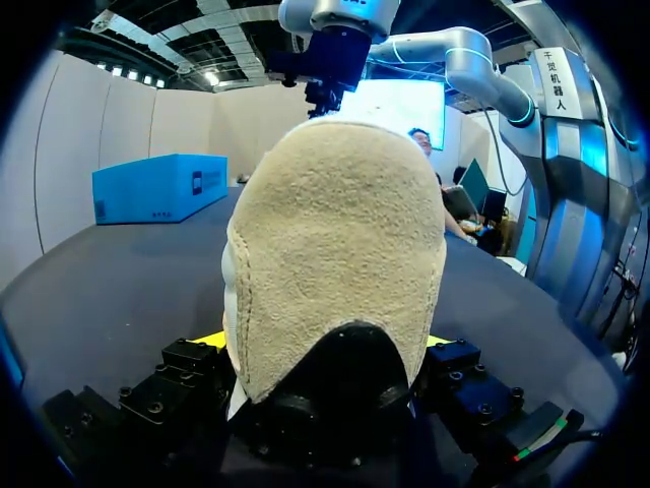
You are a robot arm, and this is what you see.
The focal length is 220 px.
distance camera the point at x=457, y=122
Approximately 1.87m.
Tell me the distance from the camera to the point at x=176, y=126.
1.79m.
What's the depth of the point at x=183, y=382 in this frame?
The point at x=183, y=382 sits about 0.05m away.
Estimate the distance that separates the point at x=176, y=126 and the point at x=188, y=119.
My estimate is 0.18m.
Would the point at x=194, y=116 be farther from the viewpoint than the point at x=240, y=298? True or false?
True
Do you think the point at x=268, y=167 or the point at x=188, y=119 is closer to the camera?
I'd say the point at x=268, y=167.
